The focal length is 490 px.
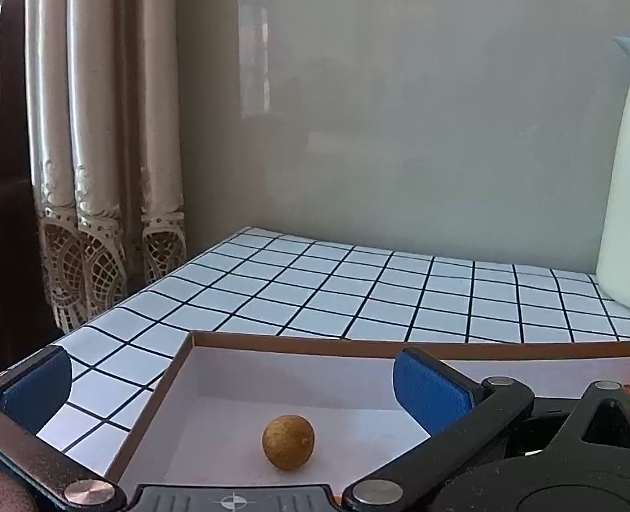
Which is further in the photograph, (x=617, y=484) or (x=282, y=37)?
(x=282, y=37)

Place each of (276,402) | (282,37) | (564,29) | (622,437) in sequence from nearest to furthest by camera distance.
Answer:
(622,437) → (276,402) → (564,29) → (282,37)

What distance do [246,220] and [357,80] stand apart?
238 millimetres

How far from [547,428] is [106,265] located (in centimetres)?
57.6

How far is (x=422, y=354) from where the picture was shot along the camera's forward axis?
137 millimetres

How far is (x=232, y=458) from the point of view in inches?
9.47

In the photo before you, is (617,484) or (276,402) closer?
(617,484)

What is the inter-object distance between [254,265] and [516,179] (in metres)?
0.313

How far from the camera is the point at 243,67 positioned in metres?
0.598

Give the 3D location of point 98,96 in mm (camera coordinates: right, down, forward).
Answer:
(-252, -188, 518)

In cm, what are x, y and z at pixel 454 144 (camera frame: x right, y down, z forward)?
(16.4, -12.6, 54.4)

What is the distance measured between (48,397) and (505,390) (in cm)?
10.9

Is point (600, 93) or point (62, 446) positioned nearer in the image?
point (62, 446)

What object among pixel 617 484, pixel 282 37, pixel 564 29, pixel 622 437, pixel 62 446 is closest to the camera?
pixel 617 484

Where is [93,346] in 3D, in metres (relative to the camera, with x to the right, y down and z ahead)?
(-0.162, 0.070, 0.336)

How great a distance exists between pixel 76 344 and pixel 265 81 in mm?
407

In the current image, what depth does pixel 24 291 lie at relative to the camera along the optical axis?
62.9 centimetres

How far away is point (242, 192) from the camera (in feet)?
2.132

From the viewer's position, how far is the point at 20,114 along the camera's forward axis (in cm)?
58.9

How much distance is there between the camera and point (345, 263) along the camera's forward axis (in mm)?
533

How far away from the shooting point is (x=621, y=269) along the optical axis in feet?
1.393

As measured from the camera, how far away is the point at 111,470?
0.566ft

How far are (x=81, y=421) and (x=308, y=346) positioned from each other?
142 mm
